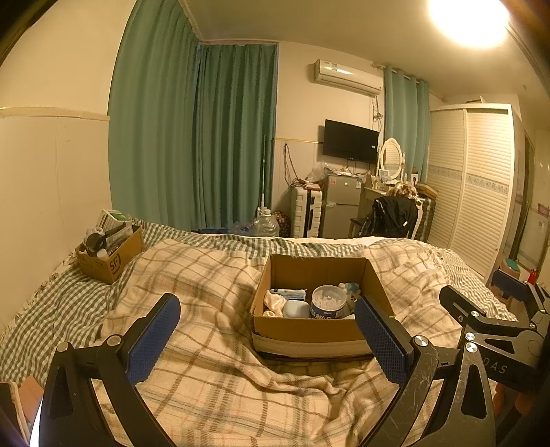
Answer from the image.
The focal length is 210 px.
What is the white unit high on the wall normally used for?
It is an air conditioner, used to cool the room.

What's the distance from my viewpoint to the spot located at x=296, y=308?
0.361 meters or so.

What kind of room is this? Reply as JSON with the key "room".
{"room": "bedroom"}

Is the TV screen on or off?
Off

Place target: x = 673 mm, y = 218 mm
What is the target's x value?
673 mm

